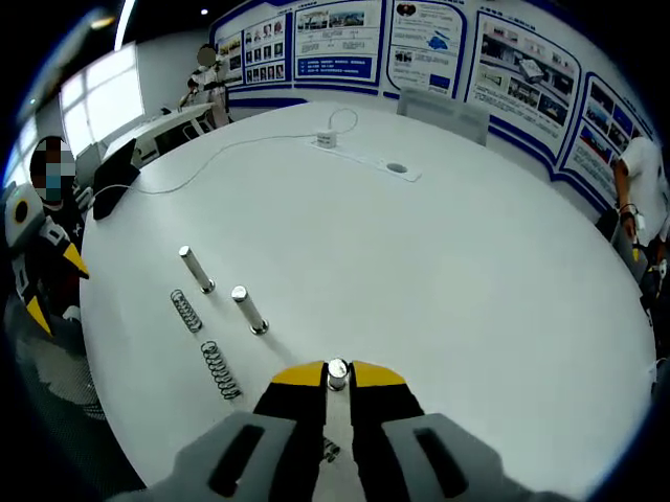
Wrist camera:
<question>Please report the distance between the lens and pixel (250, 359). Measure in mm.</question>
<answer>161 millimetres</answer>
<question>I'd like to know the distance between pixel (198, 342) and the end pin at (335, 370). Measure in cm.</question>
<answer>13.9 centimetres</answer>
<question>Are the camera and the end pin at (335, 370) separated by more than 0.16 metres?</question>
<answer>no</answer>
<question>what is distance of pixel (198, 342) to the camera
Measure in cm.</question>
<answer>16.4 centimetres</answer>
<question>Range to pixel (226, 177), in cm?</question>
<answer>35.7 centimetres</answer>
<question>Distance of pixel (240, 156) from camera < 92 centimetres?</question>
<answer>yes</answer>
